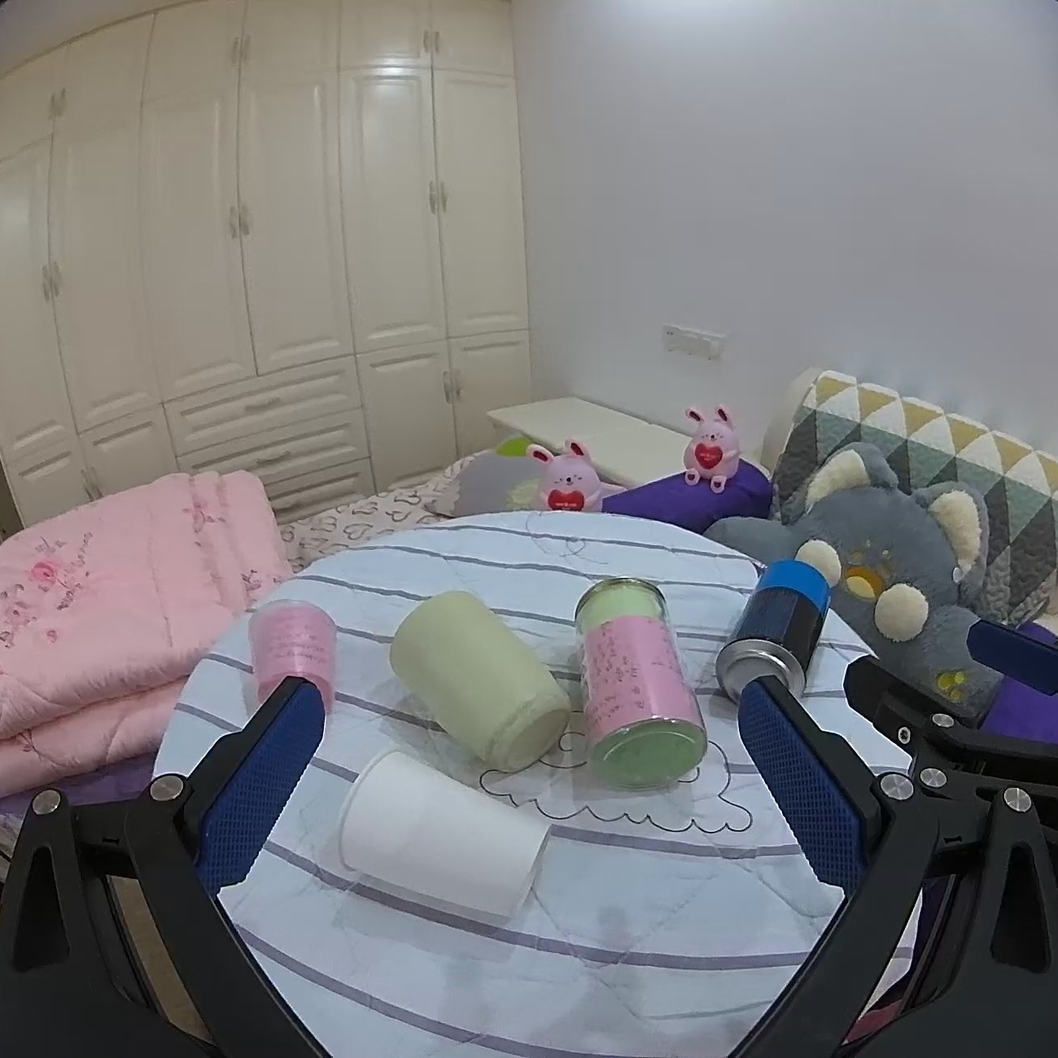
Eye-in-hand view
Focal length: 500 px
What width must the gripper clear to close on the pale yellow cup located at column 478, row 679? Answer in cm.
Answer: 7.1 cm
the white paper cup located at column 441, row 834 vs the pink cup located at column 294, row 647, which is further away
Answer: the pink cup
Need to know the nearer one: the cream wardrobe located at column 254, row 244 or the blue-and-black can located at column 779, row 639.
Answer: the blue-and-black can
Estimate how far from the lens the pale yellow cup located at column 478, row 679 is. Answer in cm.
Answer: 27.4 cm
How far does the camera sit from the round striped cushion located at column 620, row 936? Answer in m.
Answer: 0.181 m
